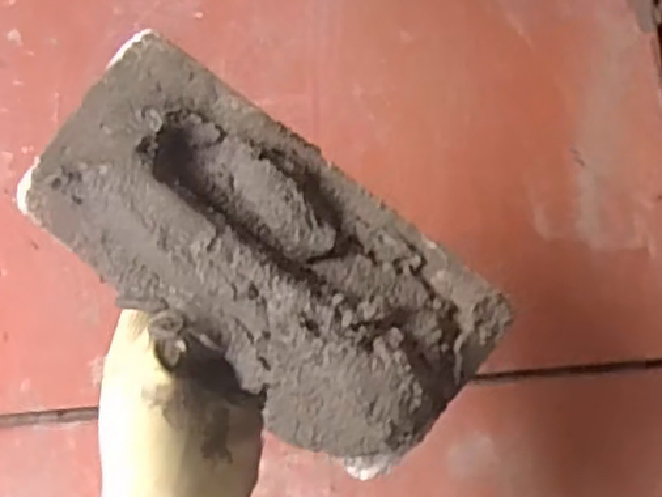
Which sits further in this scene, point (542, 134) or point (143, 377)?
point (542, 134)

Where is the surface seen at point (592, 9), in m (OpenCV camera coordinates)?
(0.170, -0.157, 0.549)

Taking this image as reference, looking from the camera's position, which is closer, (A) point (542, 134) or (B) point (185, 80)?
(B) point (185, 80)

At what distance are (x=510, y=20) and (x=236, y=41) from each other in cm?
18.1

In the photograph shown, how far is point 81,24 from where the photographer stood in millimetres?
548

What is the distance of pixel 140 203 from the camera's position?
33.8cm

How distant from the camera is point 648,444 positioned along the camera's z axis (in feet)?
1.858

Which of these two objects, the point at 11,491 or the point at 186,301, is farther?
the point at 11,491

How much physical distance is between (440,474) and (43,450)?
26.6cm

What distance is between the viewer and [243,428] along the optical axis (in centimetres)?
36.4

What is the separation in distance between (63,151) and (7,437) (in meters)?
0.287

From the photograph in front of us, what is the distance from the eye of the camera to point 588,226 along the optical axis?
0.560 metres

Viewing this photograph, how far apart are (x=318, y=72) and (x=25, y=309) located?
0.258 metres

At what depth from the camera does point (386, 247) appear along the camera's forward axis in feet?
1.188

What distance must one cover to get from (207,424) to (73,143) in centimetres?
13.4

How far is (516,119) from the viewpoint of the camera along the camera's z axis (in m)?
0.555

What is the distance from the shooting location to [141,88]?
356 mm

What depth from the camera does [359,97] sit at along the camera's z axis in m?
0.547

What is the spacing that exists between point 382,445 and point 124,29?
34.0cm

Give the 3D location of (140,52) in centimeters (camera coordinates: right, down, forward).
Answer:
(-8.4, -8.7, 35.8)

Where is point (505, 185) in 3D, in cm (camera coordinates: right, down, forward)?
(11.4, -4.3, 55.8)
